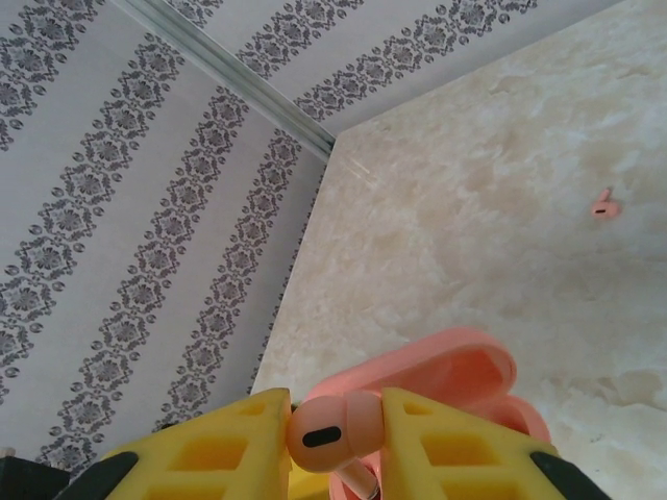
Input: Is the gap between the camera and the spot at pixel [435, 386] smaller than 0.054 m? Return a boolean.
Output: false
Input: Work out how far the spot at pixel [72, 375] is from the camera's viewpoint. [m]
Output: Maybe 0.56 m.
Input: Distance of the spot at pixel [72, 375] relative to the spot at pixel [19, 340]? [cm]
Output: roughly 8 cm
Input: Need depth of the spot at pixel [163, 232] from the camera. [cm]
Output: Depth: 66 cm.
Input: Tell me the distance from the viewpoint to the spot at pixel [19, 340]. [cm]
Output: Approximately 53 cm.
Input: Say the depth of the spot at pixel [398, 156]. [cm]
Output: Close to 64 cm.
